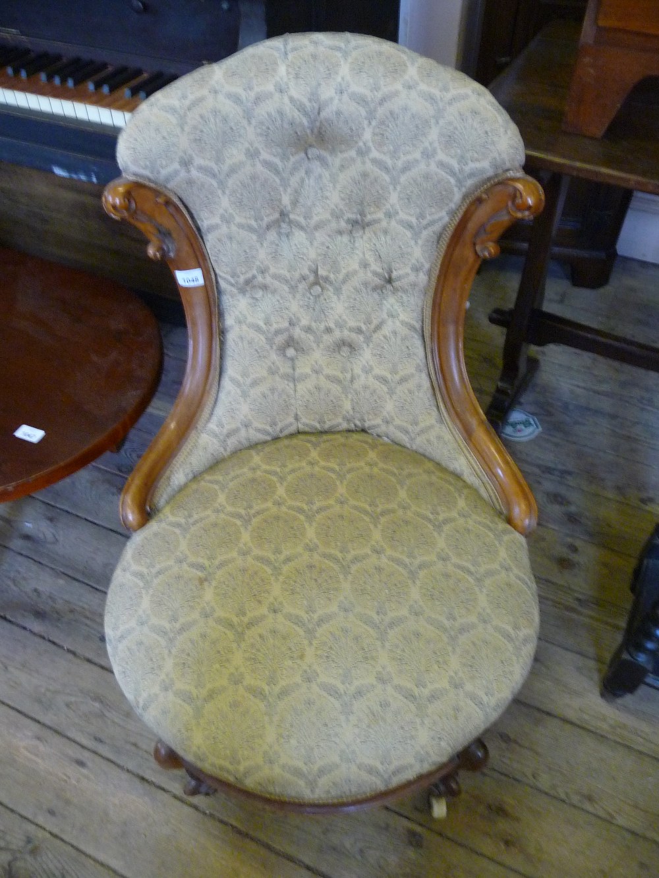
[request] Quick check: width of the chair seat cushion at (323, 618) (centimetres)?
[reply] Around 53.9 cm.
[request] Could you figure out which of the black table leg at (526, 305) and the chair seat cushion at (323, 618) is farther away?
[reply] The black table leg.
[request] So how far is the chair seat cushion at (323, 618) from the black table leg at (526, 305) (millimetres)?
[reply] Around 871 mm.
